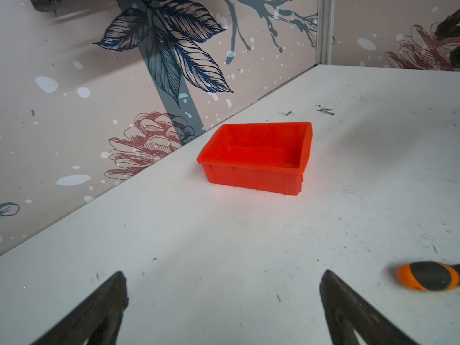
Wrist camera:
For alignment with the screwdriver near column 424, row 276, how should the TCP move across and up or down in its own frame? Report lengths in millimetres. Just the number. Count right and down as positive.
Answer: (203, 87)
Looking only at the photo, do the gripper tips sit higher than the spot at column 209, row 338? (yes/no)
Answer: yes
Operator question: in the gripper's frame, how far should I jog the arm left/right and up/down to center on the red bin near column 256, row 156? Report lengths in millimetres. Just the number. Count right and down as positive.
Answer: (82, 83)
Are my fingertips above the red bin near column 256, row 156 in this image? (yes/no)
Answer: no
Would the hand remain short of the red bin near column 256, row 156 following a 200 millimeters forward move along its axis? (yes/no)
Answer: yes
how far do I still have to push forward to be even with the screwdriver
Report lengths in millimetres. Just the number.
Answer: 63
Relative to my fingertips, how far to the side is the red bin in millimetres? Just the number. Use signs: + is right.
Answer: 82
